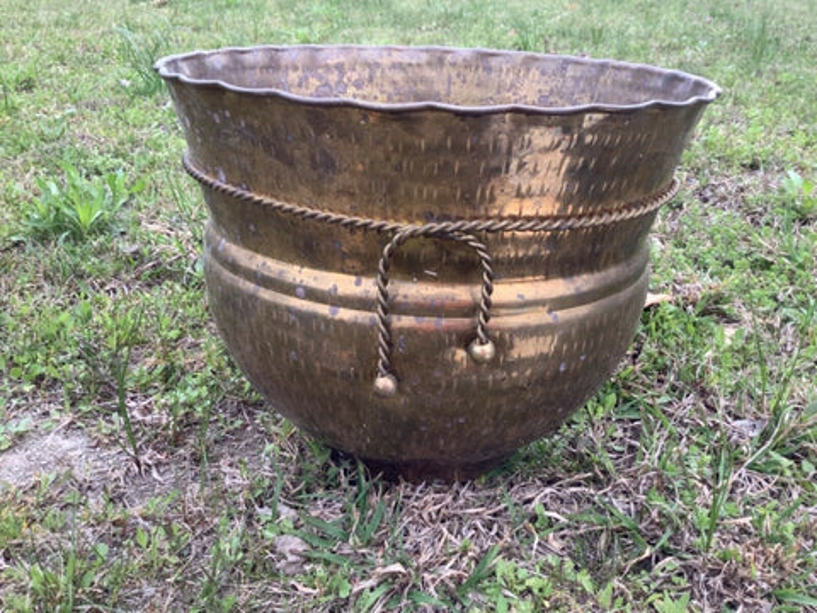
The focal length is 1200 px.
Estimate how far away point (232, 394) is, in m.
0.961
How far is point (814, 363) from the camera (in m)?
1.023
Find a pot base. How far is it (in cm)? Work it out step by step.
Position in the image: (424, 469)
Edges: (332, 457), (506, 460)
Apparent span = sqrt((506 - 332)**2 + (460 - 457)**2) = 174 px
Real span ~ 12.1 cm
Distance = focal length * real span / apparent span = 1200 * 12.1 / 174 = 83.4 cm
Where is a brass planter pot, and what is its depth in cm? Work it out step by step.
Position in the image: (428, 235)
Edges: (208, 230), (647, 246)
Apparent span = sqrt((647 - 208)**2 + (246 - 230)**2) = 439 px
Real span ~ 25.3 cm
Distance = focal length * real span / apparent span = 1200 * 25.3 / 439 = 69.2 cm
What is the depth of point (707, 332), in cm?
105.1
